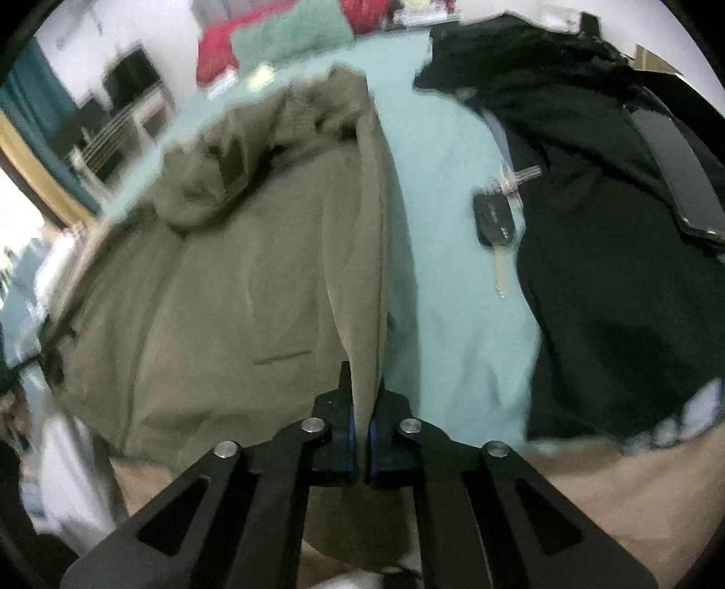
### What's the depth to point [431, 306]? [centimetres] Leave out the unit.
22.5

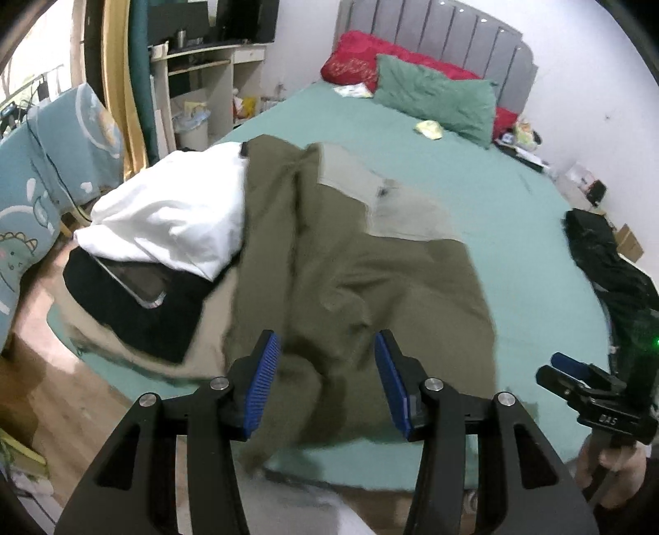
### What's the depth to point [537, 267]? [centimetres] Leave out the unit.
33.7

